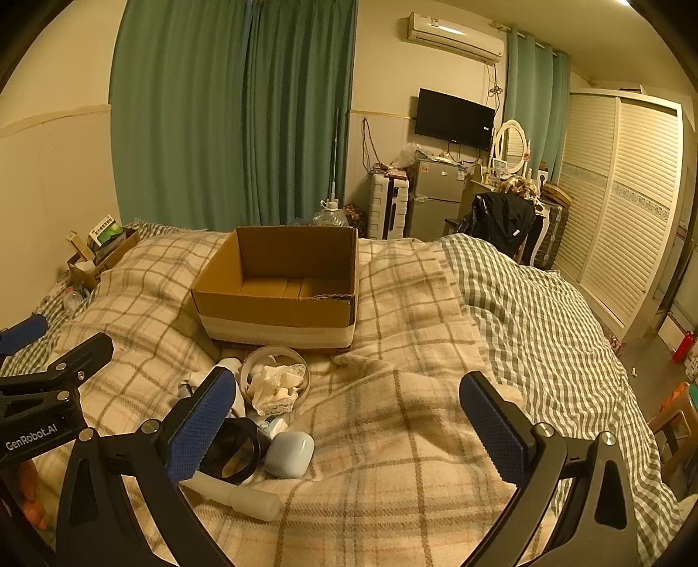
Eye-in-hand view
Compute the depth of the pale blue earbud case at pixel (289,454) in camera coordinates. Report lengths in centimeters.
20.3 centimeters.
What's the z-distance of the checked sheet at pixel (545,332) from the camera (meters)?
0.404 meters.
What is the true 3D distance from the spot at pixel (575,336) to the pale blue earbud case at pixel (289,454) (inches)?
21.4 inches.
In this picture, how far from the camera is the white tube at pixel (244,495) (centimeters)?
14.7 centimeters.
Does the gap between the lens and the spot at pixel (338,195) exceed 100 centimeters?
Yes.
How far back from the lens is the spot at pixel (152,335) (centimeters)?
30.0 centimeters.
